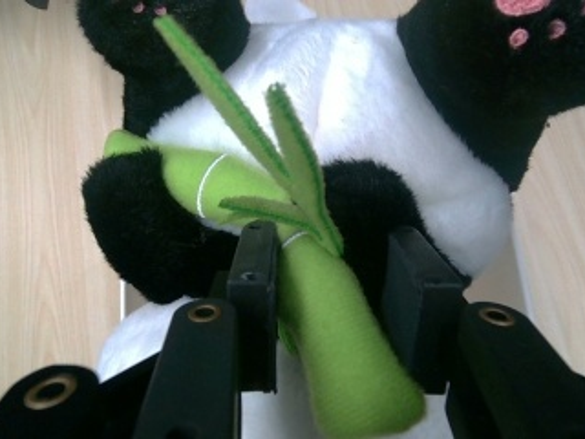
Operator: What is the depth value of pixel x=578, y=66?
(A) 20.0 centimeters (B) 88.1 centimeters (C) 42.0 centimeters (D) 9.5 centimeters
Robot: D
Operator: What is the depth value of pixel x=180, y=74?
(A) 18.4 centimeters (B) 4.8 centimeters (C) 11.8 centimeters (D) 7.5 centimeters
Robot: C
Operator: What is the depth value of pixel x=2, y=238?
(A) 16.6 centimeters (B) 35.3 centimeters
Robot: B
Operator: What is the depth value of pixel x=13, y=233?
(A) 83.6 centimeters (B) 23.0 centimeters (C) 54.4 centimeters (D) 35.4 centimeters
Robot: D
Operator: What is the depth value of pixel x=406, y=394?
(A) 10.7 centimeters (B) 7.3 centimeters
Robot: B
